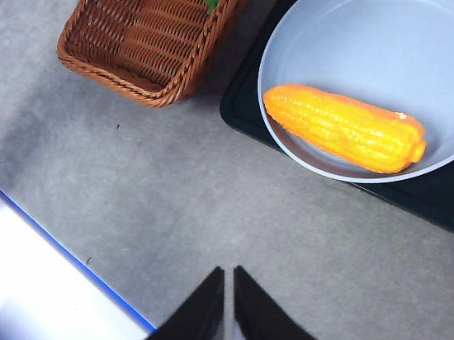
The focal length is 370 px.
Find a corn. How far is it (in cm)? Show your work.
Pixel: (380, 139)
Endpoints: (265, 104), (422, 152)
Size in the image = sqrt((422 - 265)^2 + (152 - 104)^2) = 164 px
Physical size: about 13.1 cm
Distance from the camera = focal length * physical size / size in the image = 370 * 13.1 / 164 = 29.6 cm
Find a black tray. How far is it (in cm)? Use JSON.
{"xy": [446, 196], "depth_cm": 28.4}
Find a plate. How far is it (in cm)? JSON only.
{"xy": [397, 50], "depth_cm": 32.6}
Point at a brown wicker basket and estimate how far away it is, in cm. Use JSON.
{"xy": [148, 46], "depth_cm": 43.8}
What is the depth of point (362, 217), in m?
0.308
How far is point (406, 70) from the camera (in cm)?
31.9
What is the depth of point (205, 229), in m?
0.362
